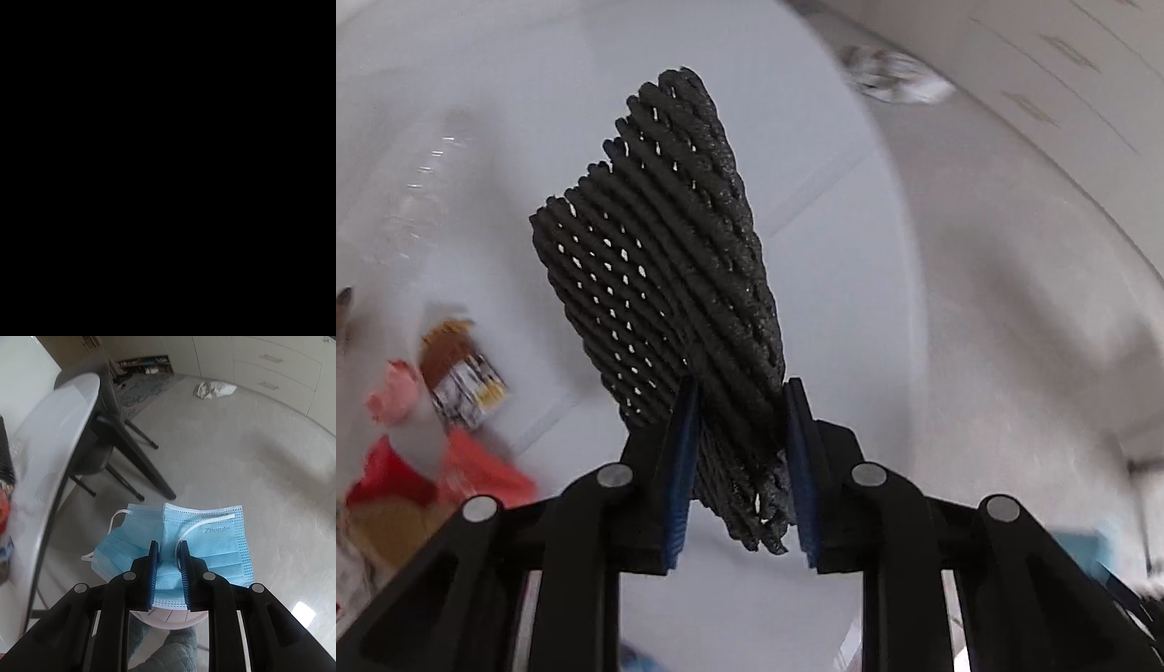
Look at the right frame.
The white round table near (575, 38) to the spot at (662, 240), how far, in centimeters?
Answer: 31.5 cm
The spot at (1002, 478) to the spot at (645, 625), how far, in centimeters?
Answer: 106.5 cm
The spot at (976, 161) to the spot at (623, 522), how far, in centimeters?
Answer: 158.5 cm
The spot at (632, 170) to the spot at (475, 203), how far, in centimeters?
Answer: 19.0 cm
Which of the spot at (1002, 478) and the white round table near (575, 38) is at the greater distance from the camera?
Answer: The spot at (1002, 478) is deeper.
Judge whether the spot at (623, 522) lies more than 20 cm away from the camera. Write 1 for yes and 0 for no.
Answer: 0
